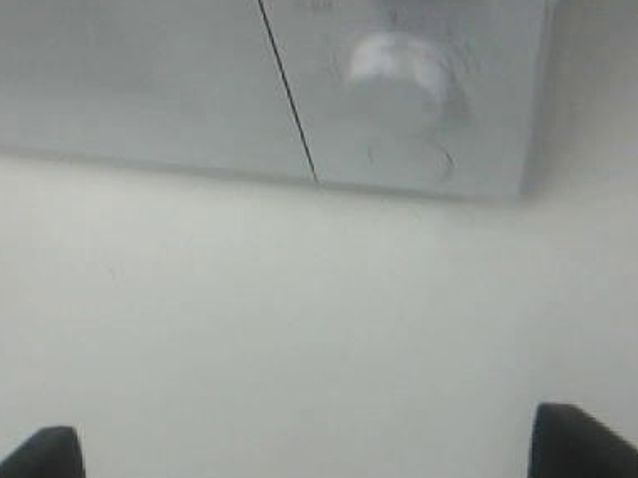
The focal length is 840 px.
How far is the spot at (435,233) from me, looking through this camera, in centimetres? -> Approximately 39.4 cm.
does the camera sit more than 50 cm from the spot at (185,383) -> Nope
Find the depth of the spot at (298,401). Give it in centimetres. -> About 35.9 cm.
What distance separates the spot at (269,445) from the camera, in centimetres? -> Depth: 35.1 cm.
